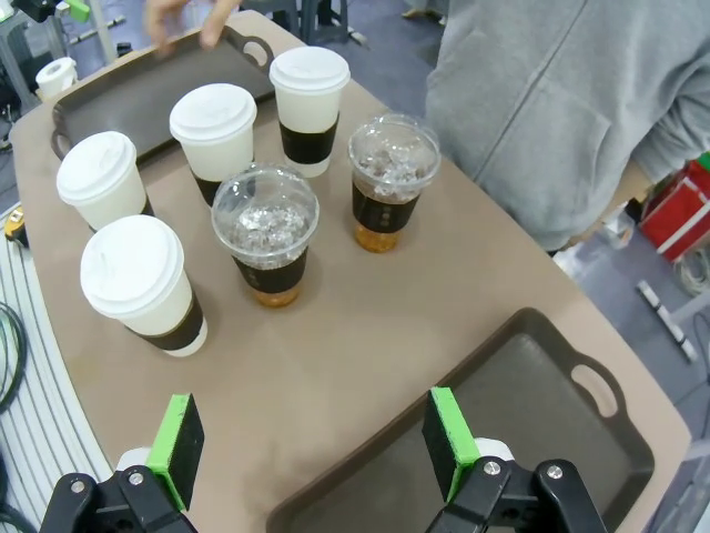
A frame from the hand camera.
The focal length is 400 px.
Query: What depth would a depth sensor at the camera report for point <604, 32>? Give it in cm.
Result: 31.4 centimeters.
Query: Looking at this photo, what's the depth of point <221, 58>? Give it in cm.
Result: 65.2 centimeters.
Query: I need to know which is nearer the camera, point <539, 171> or point <89, 202>.
Result: Point <89, 202>.
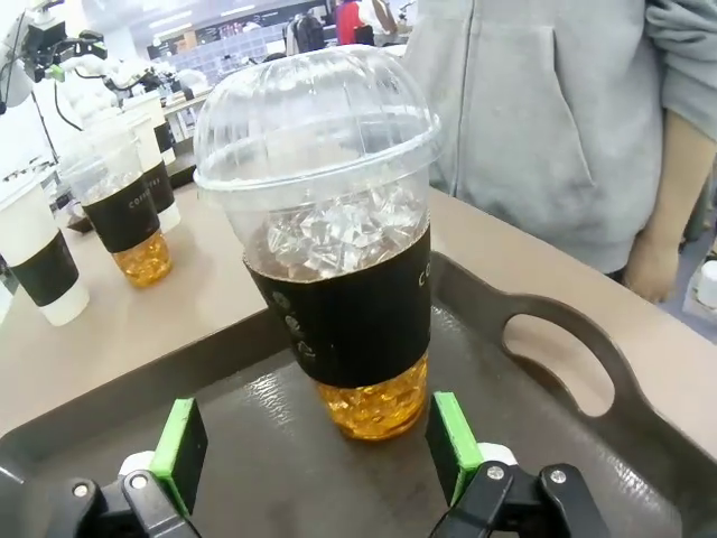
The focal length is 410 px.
Query: What depth would a depth sensor at the camera report for point <126, 248>? Give it in cm.
Result: 35.8 centimeters.
Query: Looking at this photo, what's the depth of point <98, 145>? Give it in cm.
Result: 30.4 centimeters.
Query: I need to know which is nearer the camera, point <168, 161> or point <30, 211>.
Result: Point <30, 211>.
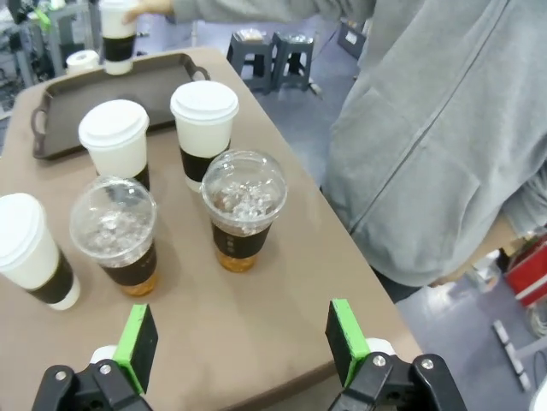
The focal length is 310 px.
Query: What depth would a depth sensor at the camera report for point <152, 191>? Give it in cm.
Result: 47.9 centimeters.
Query: Looking at this photo, what's the depth of point <318, 354>? Give it in cm.
Result: 36.8 centimeters.
Query: I need to know which is nearer the camera, point <466, 94> or point <333, 175>.
Result: Point <466, 94>.
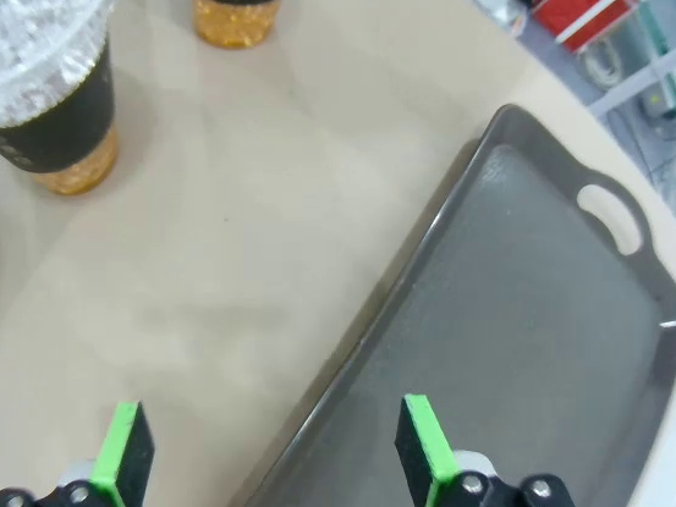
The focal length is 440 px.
Query: What depth would a depth sensor at the camera report for point <357, 236>? Give it in cm.
Result: 27.2 centimeters.
Query: Looking at this photo, what's the depth of point <225, 351>? Give it in cm.
Result: 23.6 centimeters.
Query: I need to know which is nearer the camera, point <42, 167> or point <29, 16>.
Result: Point <29, 16>.
